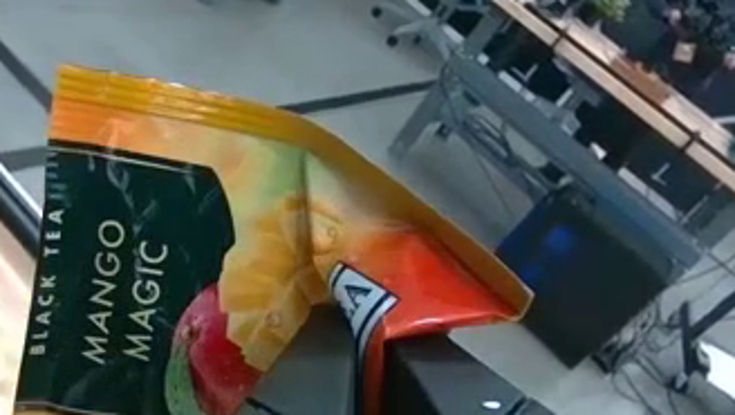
- Determine whether the orange-yellow tea sachet at 182,303 is positioned at a distance of less than 0.15 m from the camera.
- yes
- Determine whether the point at 395,117 is positioned at a distance of less than 2.6 m from the camera.
- no
- Determine whether the point at 328,50 is positioned at a distance of less than 6 m from the camera.
- yes
- Determine whether the point at 137,95 is positioned at a distance of less than 0.059 m from the camera.
- no
- Determine whether the point at 706,247 is positioned at a distance of less than 2 m from the camera.
- no
- Determine whether the point at 655,393 is positioned at a distance of less than 6 m from the camera.
- yes
- Depth of the point at 48,339 from the viewer?
- Estimated at 0.11 m.
- what is distance of the point at 541,229 to the camera
- About 2.66 m.
